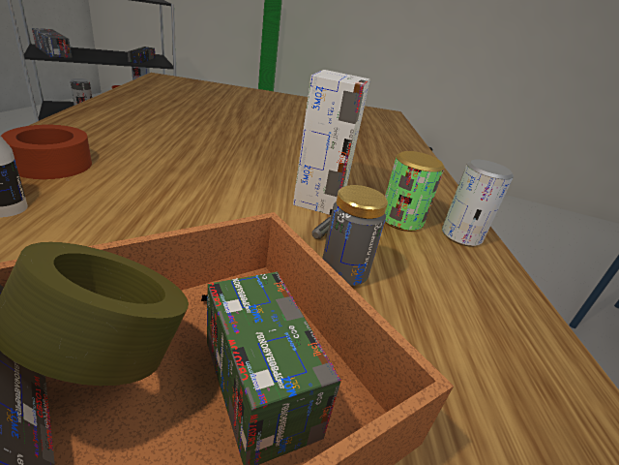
Where along the depth axis is the can at pixel (412, 190), counting from the camera? 561 mm
For this image, is the jar at pixel (355, 232) less than 600 mm away from the camera? Reply YES or NO. YES
Could you estimate how far the surface at (432, 277) is from the camera? 503 mm
What's the distance from my viewpoint to the box at pixel (268, 367)? 252 mm
